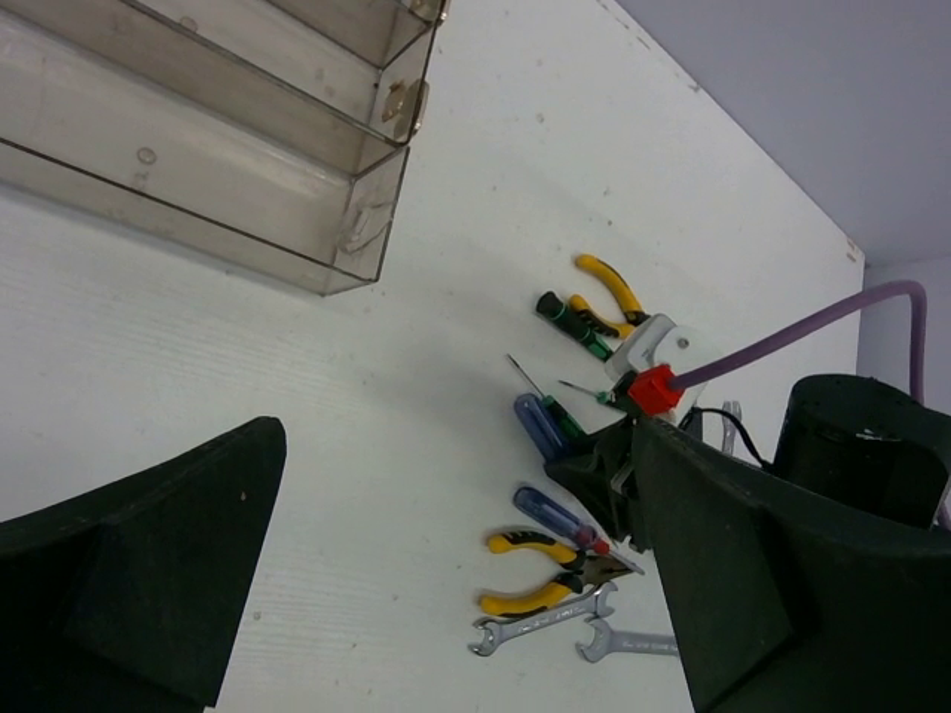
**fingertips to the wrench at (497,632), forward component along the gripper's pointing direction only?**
3.0 cm.

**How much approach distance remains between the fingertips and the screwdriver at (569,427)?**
16.1 cm.

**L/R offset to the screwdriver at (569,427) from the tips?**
Right by 7.5 cm.

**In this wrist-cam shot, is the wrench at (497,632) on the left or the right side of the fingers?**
Right.

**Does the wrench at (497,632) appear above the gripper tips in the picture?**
No.

